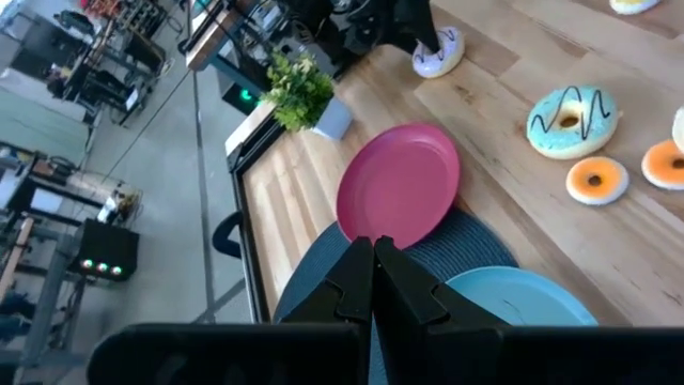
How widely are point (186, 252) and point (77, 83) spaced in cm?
375.2

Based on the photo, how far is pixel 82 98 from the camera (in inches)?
193.40

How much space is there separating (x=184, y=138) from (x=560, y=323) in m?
4.20

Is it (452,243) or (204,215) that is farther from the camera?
(204,215)

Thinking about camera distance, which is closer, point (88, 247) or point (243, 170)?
point (243, 170)

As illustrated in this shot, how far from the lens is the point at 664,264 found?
294mm

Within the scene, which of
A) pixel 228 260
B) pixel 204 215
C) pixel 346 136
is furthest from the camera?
pixel 204 215

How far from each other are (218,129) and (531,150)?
339.1 cm

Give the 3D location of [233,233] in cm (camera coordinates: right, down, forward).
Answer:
(-23.7, 8.1, 73.8)

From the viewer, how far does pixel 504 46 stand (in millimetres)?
491

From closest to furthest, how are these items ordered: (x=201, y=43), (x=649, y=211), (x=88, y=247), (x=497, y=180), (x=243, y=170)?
(x=649, y=211) < (x=497, y=180) < (x=243, y=170) < (x=201, y=43) < (x=88, y=247)

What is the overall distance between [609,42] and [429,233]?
1.003ft

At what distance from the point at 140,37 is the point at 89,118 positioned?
55.37 inches

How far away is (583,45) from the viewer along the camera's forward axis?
417 mm

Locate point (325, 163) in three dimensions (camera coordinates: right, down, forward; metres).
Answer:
(-0.036, -0.061, 0.652)

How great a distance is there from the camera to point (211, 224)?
2.77 meters

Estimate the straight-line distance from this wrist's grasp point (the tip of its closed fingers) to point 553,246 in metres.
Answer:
0.32

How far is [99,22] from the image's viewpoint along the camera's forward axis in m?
4.78

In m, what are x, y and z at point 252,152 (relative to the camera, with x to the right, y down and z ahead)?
(-0.216, -0.102, 0.813)

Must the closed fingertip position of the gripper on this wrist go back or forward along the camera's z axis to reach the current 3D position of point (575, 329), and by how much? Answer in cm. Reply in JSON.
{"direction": "back", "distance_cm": 7.4}

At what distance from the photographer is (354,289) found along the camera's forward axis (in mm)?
70

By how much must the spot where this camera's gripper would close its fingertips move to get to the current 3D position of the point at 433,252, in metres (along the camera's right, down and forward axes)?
(0.102, 0.053, 0.327)

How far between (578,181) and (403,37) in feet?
1.15

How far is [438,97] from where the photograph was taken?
21.06 inches

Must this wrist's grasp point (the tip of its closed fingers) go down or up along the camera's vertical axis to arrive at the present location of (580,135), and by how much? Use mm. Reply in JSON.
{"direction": "up", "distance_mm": 81}

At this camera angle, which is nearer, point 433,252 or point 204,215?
point 433,252

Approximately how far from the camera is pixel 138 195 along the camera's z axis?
13.599 ft
